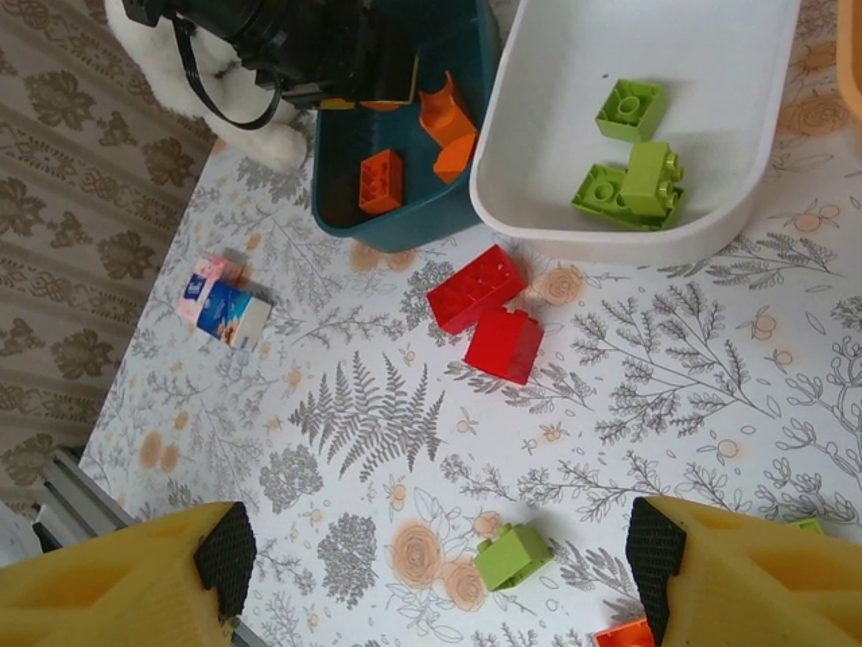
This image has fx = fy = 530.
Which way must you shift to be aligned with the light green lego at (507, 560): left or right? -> Right.
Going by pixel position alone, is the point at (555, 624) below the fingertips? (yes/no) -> Yes.
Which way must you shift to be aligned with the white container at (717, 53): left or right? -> Right.
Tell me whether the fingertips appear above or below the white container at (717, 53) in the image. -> Below.
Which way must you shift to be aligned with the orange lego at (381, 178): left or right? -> Left.
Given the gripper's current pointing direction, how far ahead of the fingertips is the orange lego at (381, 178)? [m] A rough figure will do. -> 0.39 m.
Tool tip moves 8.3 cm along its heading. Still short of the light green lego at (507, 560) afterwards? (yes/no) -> Yes.
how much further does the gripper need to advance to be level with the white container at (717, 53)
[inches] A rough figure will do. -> 12 in.
